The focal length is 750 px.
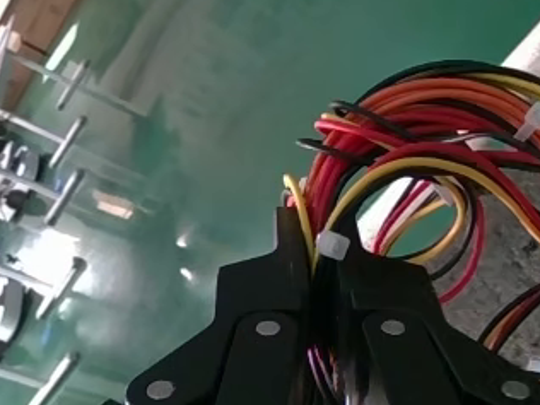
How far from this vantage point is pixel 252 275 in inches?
5.58

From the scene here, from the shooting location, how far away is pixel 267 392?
105 millimetres

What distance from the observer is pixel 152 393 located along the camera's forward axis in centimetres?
10.5

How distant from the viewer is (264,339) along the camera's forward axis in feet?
0.391

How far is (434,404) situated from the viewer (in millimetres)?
102
